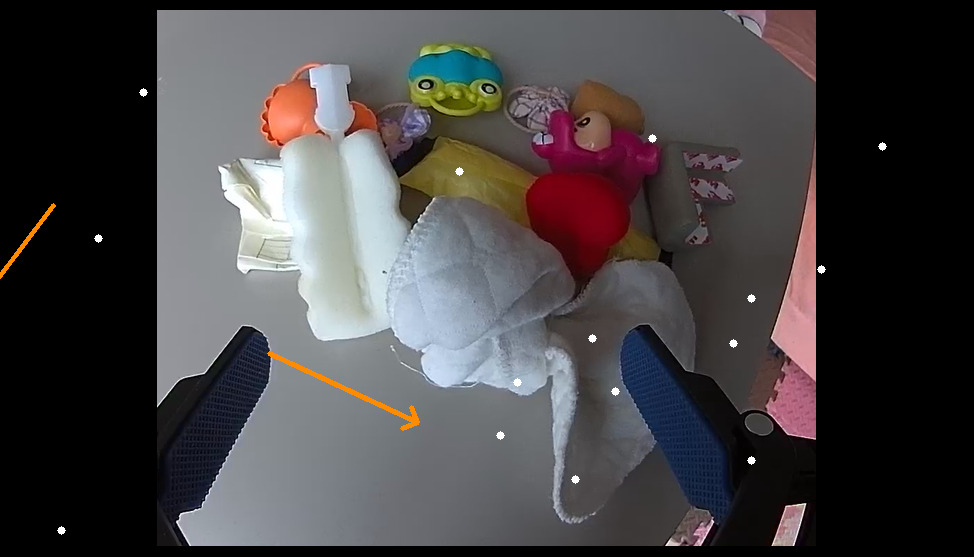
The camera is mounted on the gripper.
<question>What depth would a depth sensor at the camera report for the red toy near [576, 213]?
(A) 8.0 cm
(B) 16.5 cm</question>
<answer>(B) 16.5 cm</answer>
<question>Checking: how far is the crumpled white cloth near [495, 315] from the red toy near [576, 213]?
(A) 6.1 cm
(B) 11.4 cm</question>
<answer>(A) 6.1 cm</answer>
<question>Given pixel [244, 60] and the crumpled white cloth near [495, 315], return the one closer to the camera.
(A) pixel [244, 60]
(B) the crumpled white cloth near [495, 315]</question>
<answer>(B) the crumpled white cloth near [495, 315]</answer>
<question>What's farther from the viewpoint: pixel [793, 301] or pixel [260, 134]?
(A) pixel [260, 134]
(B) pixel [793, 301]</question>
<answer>(B) pixel [793, 301]</answer>
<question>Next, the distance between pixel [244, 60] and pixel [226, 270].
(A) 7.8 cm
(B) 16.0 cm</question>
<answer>(B) 16.0 cm</answer>
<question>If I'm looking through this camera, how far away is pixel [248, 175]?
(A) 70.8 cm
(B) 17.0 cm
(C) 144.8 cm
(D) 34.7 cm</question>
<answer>(B) 17.0 cm</answer>
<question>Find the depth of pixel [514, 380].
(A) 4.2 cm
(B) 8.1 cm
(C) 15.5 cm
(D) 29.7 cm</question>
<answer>(C) 15.5 cm</answer>
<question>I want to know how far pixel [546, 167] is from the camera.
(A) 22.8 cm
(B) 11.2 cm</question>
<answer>(A) 22.8 cm</answer>
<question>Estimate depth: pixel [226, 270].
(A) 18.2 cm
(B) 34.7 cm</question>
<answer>(A) 18.2 cm</answer>
